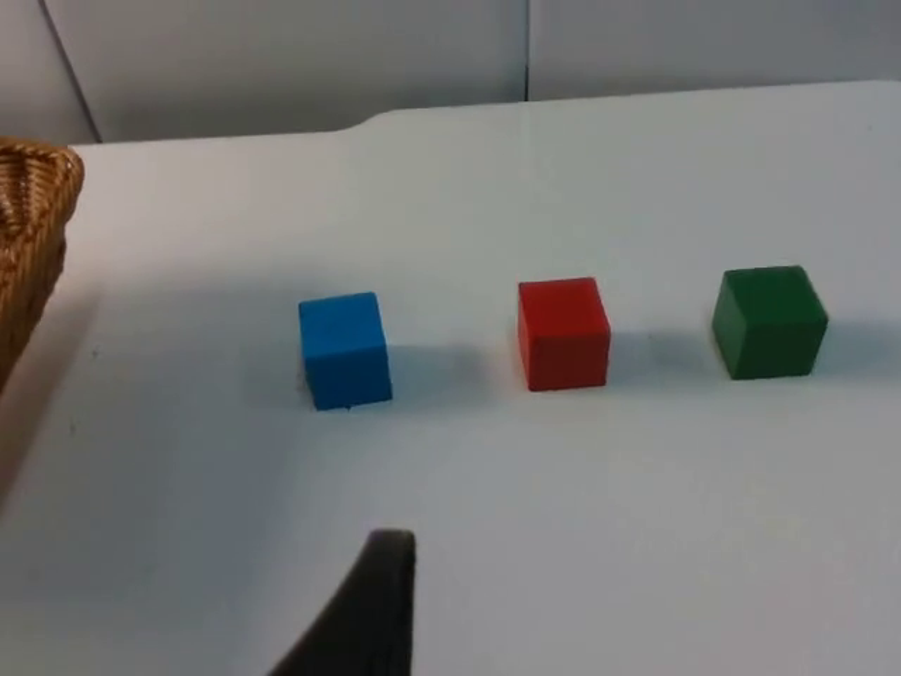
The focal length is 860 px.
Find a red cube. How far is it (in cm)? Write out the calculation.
Pixel: (565, 334)
Edges: (560, 280), (568, 389)
Size in pixels = √((568 - 560)² + (389 - 280)²) = 109 px
Physical size ≈ 6.8 cm
Distance = focal length · physical size / size in pixels = 860 · 6.8 / 109 = 53.7 cm
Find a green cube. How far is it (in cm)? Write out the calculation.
Pixel: (767, 323)
Edges: (766, 268), (773, 378)
Size in pixels = √((773 - 766)² + (378 - 268)²) = 110 px
Physical size ≈ 6.9 cm
Distance = focal length · physical size / size in pixels = 860 · 6.9 / 110 = 53.9 cm
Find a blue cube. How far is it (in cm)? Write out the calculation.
Pixel: (344, 351)
Edges: (336, 297), (352, 406)
Size in pixels = √((352 - 336)² + (406 - 297)²) = 110 px
Physical size ≈ 6.9 cm
Distance = focal length · physical size / size in pixels = 860 · 6.9 / 110 = 53.9 cm
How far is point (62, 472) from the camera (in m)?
0.513
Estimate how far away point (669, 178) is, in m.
0.694
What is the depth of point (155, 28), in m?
0.772
